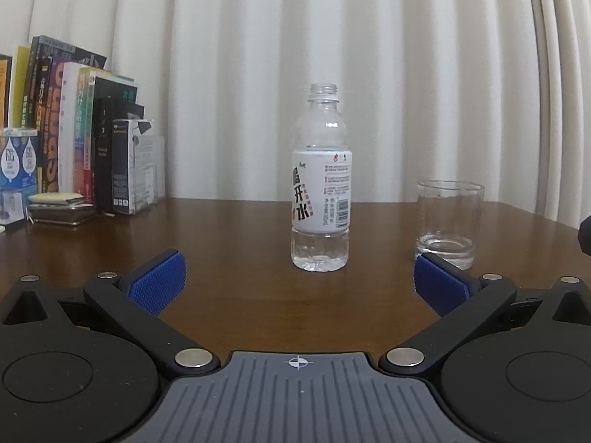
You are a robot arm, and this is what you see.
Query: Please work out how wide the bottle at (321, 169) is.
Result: The bottle at (321, 169): about 5.3 centimeters.
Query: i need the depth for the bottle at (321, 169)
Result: 31.0 centimeters or so.
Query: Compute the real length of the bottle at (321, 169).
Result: Around 17.4 centimeters long.
